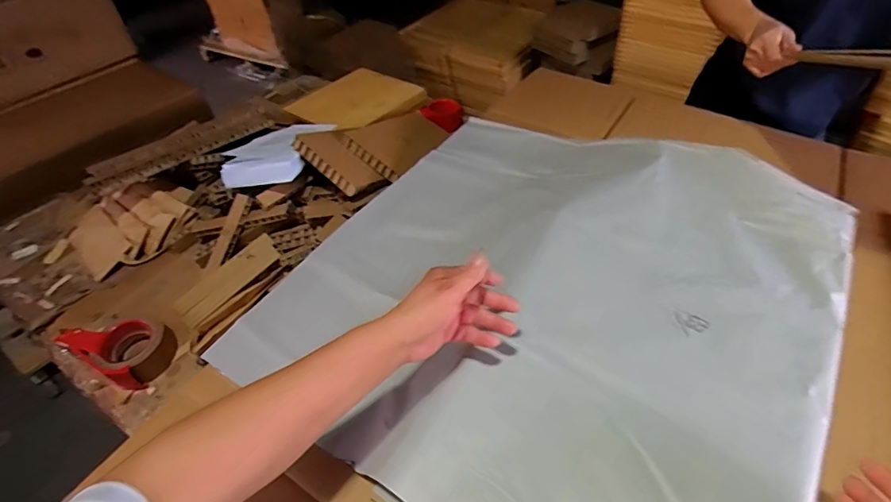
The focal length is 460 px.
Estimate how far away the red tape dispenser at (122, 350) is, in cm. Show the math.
Edges: (53, 342), (177, 342)
Actual span ≈ 20.0 cm
Span in pixels = 177 - 53 = 124 px
Depth = focal length * actual span / span in pixels = 460 * 20.0 / 124 = 74.2 cm
